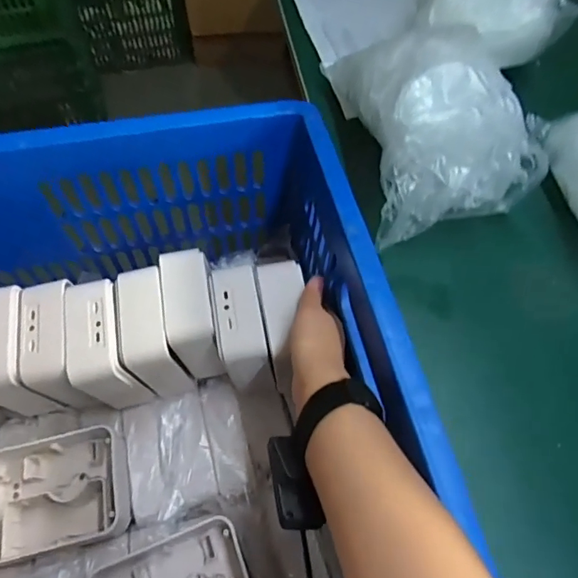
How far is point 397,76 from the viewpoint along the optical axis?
1.370ft

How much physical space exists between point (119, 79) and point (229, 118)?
150.9 centimetres

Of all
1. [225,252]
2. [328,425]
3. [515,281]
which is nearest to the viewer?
[328,425]

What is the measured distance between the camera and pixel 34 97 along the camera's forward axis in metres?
1.275

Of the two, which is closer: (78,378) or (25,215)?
(78,378)

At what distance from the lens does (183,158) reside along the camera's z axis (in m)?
0.453

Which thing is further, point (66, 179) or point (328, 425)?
point (66, 179)

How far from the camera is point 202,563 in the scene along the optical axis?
16.71 inches

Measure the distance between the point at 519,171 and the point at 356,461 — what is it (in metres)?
0.308

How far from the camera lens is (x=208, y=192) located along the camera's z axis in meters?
0.500

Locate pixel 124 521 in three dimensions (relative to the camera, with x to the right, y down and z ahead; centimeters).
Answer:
(-15.8, 22.2, 45.0)

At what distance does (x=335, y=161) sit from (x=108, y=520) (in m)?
0.375

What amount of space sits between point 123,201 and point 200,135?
0.115m

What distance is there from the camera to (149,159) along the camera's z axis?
44.9cm

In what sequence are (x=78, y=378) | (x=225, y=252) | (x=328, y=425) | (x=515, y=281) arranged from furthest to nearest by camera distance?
1. (x=225, y=252)
2. (x=515, y=281)
3. (x=78, y=378)
4. (x=328, y=425)

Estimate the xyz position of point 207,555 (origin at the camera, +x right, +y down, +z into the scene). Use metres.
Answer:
(-0.074, 0.242, 0.427)

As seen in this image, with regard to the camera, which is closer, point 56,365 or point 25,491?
point 56,365

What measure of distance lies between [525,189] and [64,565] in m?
0.541

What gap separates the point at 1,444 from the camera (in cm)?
49.3

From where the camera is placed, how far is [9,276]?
52.7 cm

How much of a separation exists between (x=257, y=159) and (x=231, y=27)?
4.361ft

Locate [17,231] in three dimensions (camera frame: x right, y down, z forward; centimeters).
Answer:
(-28.4, -6.1, 49.2)

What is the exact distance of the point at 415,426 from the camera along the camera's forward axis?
29.0cm
